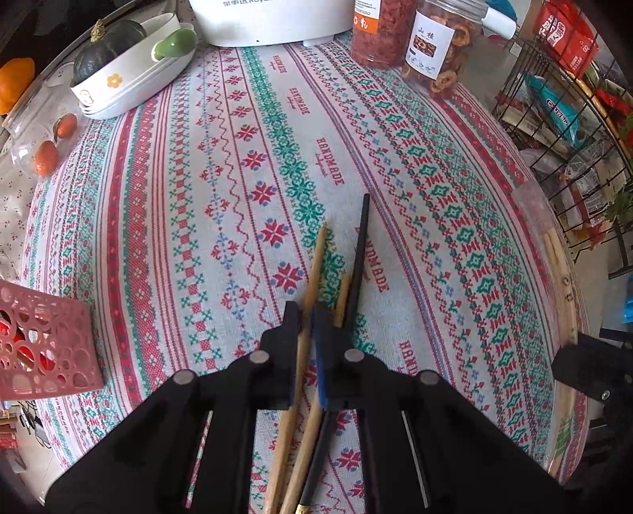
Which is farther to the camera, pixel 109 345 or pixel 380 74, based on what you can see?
pixel 380 74

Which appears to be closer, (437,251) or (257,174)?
(437,251)

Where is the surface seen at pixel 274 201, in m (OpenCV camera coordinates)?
(-0.019, -0.029, 0.148)

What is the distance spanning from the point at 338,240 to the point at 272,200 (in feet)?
0.156

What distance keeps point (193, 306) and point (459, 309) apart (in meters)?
0.157

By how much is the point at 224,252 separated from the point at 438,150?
0.172 m

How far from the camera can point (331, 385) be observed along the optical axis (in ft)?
0.223

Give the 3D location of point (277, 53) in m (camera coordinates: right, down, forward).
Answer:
(-0.031, -0.215, 0.203)

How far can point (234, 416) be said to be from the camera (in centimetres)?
5.2

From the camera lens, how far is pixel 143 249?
141 mm

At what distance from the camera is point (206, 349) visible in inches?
4.76

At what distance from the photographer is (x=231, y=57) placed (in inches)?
8.28

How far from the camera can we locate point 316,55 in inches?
7.86

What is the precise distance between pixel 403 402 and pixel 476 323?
0.302 feet

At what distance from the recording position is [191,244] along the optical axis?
140 mm

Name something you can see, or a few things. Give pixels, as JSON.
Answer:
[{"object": "perforated pink holder", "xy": [47, 339]}]

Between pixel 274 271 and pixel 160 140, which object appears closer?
pixel 274 271

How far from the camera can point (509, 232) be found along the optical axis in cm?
13.3
